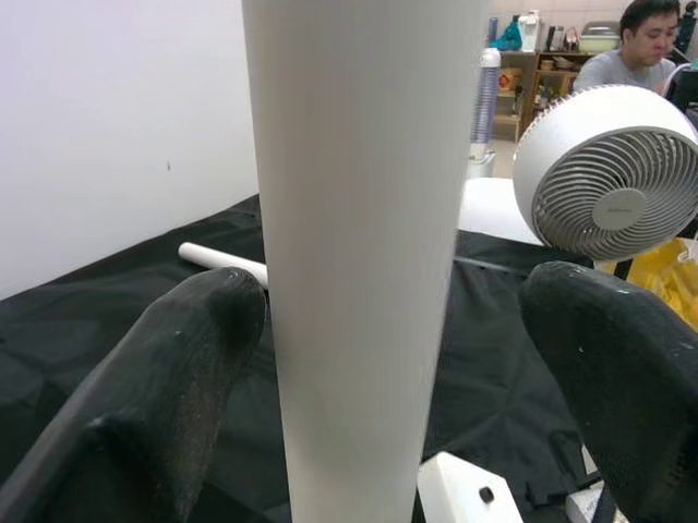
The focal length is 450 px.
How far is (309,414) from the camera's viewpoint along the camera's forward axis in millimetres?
98

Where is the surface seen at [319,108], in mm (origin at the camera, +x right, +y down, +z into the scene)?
(-6, -24, 69)

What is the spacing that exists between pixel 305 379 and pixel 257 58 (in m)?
0.062

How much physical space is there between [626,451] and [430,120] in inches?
2.31

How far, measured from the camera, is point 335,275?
79 millimetres

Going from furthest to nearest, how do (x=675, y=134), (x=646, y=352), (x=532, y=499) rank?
1. (x=675, y=134)
2. (x=532, y=499)
3. (x=646, y=352)

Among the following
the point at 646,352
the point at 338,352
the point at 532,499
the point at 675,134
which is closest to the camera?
the point at 646,352

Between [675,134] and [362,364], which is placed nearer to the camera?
[362,364]

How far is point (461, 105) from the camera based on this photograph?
0.234 feet

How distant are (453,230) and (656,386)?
0.135 feet

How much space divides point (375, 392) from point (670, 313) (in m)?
0.054

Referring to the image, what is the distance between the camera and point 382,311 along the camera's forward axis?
3.25 inches

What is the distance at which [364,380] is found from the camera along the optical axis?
0.291 ft

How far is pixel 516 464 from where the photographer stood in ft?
1.015

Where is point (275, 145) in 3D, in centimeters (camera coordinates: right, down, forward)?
(-1.4, -2.0, 7.6)

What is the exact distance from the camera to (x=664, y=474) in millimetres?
60

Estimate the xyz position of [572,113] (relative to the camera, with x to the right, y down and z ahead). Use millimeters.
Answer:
(303, -204, 615)

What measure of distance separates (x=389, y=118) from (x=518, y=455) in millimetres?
317

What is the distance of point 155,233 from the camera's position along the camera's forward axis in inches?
27.03

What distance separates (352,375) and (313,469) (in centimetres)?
3.3

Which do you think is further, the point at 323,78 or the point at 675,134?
the point at 675,134

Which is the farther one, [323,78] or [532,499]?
[532,499]

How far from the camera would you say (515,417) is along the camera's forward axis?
0.345 metres
